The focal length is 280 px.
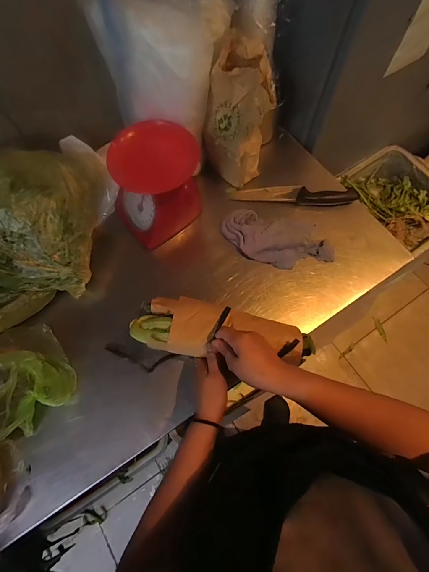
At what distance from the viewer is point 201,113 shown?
0.530m

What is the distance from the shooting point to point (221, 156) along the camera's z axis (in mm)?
620

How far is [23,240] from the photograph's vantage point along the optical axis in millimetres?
476

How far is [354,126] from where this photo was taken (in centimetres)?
119.6

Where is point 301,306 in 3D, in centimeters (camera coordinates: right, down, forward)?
(18.0, 4.3, 58.1)

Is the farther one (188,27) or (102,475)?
(102,475)

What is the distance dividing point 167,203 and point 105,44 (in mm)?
269

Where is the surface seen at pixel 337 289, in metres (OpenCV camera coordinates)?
(0.262, 0.007, 0.595)

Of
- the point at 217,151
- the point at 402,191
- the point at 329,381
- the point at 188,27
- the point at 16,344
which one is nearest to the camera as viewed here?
the point at 329,381

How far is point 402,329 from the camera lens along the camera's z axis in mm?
1405

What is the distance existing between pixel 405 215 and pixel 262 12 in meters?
0.699

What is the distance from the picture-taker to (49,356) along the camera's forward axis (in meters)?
0.516

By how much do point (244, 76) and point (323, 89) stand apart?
10.47 inches

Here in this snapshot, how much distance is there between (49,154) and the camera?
19.44 inches

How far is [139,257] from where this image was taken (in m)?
0.802

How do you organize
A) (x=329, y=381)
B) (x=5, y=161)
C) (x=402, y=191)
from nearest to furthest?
(x=329, y=381)
(x=5, y=161)
(x=402, y=191)

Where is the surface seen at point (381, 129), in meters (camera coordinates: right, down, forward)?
(0.680, -0.636, 1.142)

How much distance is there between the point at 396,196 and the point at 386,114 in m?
0.348

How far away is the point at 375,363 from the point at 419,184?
2.724 ft

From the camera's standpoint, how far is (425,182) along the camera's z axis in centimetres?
98.8

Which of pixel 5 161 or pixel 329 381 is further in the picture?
pixel 5 161

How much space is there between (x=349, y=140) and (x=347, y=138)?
0.040ft

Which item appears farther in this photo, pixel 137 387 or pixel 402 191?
pixel 402 191
